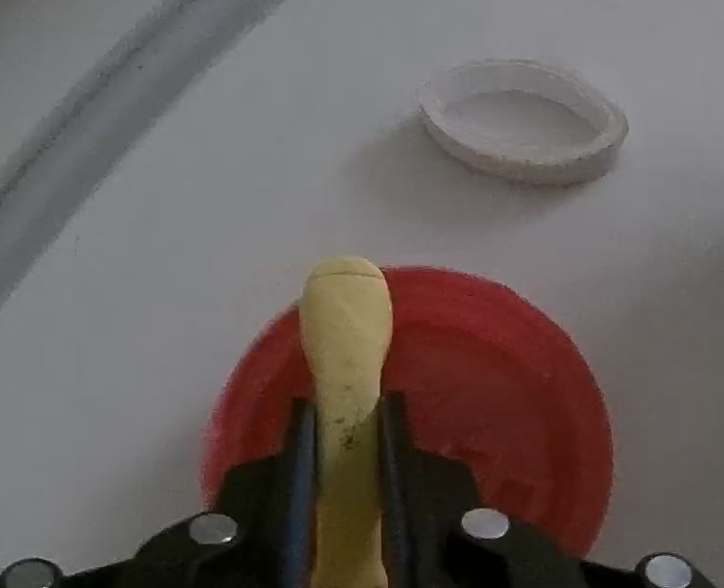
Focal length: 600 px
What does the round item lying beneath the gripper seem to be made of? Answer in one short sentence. It seems to be made of plastic.
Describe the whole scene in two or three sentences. A dark two-fingered gripper reaches in from the bottom of the photo, with a pale yellow, round-ended object between its fingers. Behind it is a round red dish or plate on a whitish surface, and a white ring lies towards the upper right. A grey strip crosses the upper left corner.
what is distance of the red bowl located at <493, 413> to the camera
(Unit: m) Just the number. 0.129
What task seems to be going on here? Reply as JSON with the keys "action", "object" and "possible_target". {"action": "picking up or placing", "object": "pale yellow object with a rounded end", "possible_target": "round red dish"}
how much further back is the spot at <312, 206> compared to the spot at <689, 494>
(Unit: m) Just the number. 0.050
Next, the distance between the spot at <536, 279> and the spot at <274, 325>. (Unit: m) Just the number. 0.068
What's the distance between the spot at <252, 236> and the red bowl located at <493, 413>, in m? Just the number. 0.086
